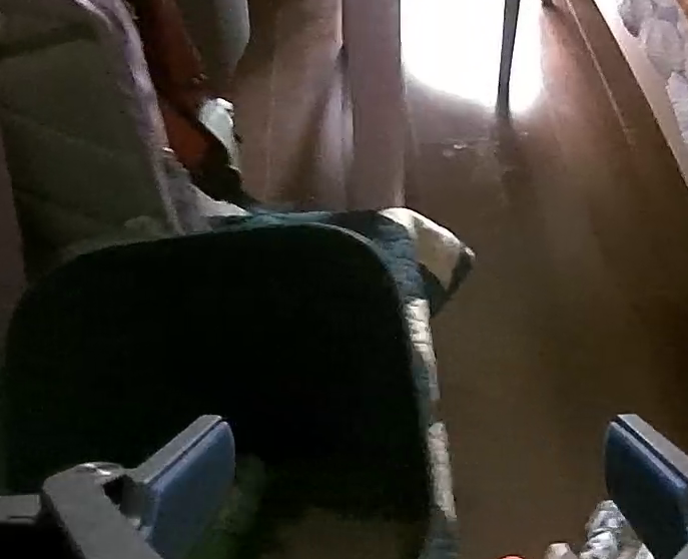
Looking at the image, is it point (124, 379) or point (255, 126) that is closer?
point (124, 379)

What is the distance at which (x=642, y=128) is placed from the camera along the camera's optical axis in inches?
56.50

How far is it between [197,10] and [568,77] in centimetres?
87.5

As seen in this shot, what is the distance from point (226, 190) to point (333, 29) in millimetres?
1010

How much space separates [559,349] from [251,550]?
75.3cm

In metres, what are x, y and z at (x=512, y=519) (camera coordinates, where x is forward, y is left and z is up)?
(0.981, -0.225, -0.331)

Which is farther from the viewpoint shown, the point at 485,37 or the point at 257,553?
the point at 485,37

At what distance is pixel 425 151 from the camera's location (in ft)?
4.733

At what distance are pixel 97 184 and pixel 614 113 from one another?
1.257m

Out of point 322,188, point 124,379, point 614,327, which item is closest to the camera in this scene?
point 124,379

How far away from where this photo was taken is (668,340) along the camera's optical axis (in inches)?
44.86

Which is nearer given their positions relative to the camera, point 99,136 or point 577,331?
point 99,136

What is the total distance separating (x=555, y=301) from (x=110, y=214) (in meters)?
0.860

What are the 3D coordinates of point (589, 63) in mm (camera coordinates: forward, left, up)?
(1587, -547, 487)

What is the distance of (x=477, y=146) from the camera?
4.726 ft

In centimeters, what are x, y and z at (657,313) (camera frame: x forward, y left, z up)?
(117.4, -51.7, -5.9)

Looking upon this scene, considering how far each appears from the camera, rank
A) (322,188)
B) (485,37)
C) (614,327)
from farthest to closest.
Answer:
(485,37)
(322,188)
(614,327)

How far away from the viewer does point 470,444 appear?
1.057 meters

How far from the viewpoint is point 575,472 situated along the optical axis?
3.334ft

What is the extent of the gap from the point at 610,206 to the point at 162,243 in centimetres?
108.3

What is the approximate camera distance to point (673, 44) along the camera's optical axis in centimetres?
109.2

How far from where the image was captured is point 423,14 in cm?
174.7

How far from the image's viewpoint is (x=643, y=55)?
1.193 metres
